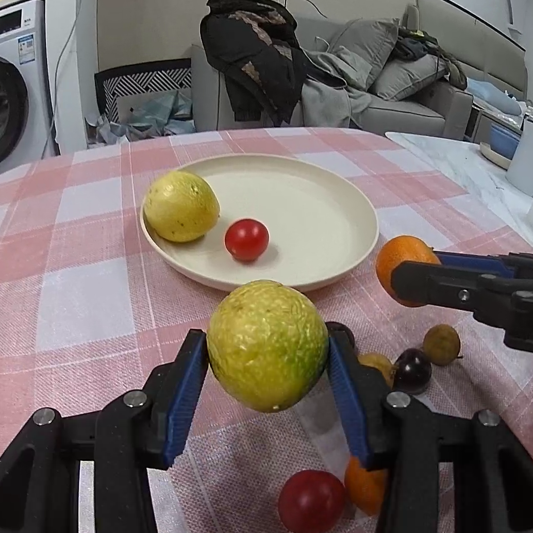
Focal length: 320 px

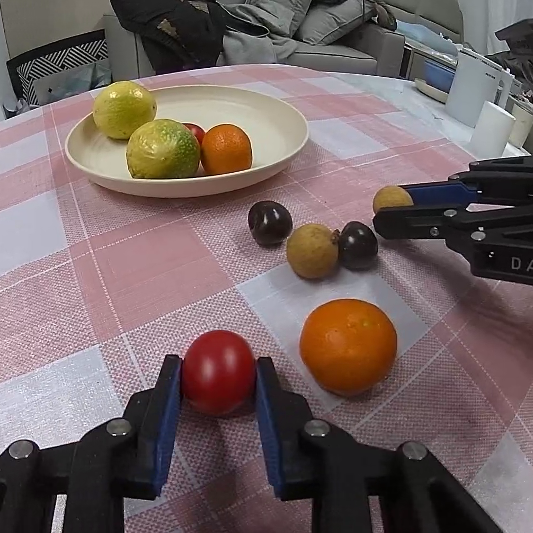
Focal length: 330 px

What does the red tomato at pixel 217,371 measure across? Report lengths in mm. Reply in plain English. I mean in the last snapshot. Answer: About 26 mm, judging by the image.
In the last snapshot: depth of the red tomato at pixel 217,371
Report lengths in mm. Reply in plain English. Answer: Maybe 107 mm.
